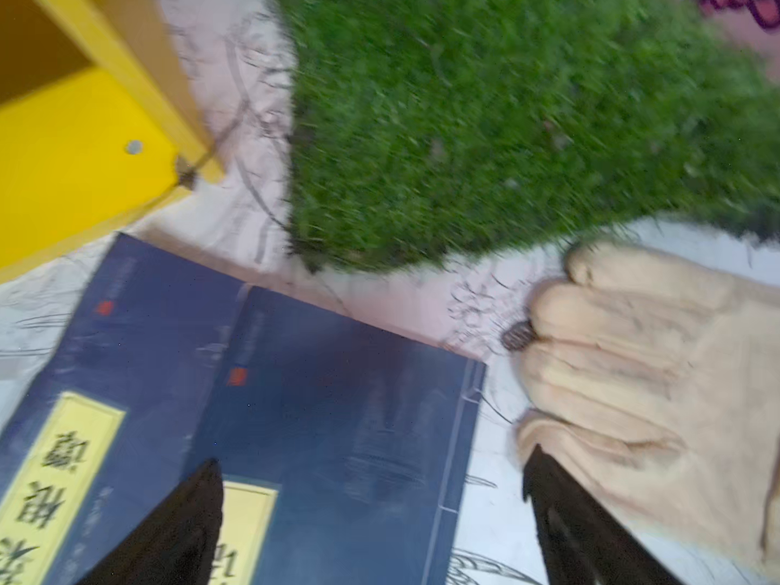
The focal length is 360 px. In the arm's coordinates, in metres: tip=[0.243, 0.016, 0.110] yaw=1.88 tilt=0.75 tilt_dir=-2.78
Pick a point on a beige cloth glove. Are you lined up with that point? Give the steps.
Beige cloth glove: at (719, 391)
Spot straight below the gripper: (388, 434)
Gap right in the picture ≈ 0.171 m
Gap up in the picture ≈ 0.021 m
Picture right, in the arm's axes = (cos(yaw), sin(yaw)) = (cos(1.88), sin(1.88)) = (-0.304, 0.953)
Picture up, in the arm's axes = (-sin(yaw), cos(yaw)) = (-0.953, -0.304)
Move = gap right × picture right + gap up × picture up = 0.171 × (-0.304, 0.953) + 0.021 × (-0.953, -0.304) = (-0.072, 0.157) m
Goal = tip + move = (0.243, 0.016) + (-0.072, 0.157) = (0.171, 0.173) m
Distance to move = √((-0.072)² + 0.157²) = 0.173 m
Lined up (within 0.02 m)? 0.173 ≥ 0.02, so no
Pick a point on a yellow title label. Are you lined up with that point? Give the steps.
Yellow title label: at (16, 549)
Spot straight below the gripper: (388, 434)
Gap right in the picture ≈ -0.170 m
Gap up in the picture ≈ -0.047 m
Picture right, in the arm's axes = (cos(yaw), sin(yaw)) = (cos(1.88), sin(1.88)) = (-0.304, 0.953)
Picture up, in the arm's axes = (-sin(yaw), cos(yaw)) = (-0.953, -0.304)
Move = gap right × picture right + gap up × picture up = -0.170 × (-0.304, 0.953) + (-0.047) × (-0.953, -0.304) = (0.096, -0.148) m
Goal = tip + move = (0.243, 0.016) + (0.096, -0.148) = (0.339, -0.132) m
Distance to move = √(0.096² + (-0.148)²) = 0.176 m
Lined up (within 0.02 m)? 0.176 ≥ 0.02, so no
